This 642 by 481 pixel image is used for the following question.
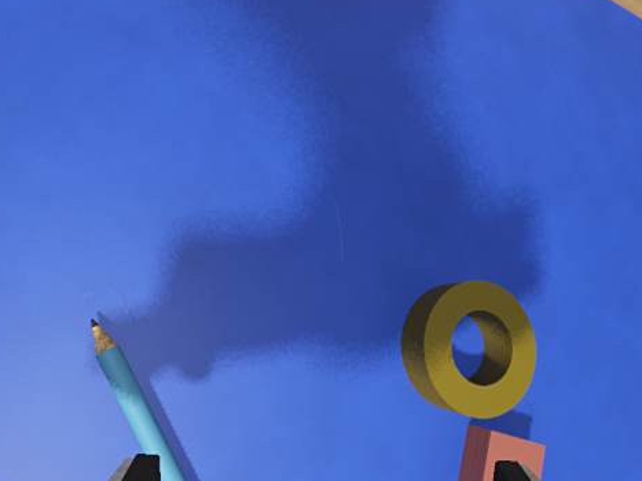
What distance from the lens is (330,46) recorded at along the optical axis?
227mm

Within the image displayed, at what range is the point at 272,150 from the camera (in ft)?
0.682

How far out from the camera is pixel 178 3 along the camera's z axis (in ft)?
0.670

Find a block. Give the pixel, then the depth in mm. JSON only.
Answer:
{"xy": [480, 477], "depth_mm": 200}

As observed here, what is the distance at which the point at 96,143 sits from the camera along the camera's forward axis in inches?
7.19

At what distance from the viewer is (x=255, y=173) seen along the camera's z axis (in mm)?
203

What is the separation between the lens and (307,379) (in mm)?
195

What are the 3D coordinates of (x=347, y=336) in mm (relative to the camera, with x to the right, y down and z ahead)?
(11, 41, 205)

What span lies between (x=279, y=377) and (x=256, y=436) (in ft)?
0.078

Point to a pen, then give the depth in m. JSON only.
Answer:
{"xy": [160, 444], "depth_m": 0.165}

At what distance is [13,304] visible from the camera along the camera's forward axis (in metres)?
0.164

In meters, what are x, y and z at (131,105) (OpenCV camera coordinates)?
(-0.075, -0.053, 0.190)

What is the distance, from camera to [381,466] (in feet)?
0.657

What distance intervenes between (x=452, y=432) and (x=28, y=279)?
185mm
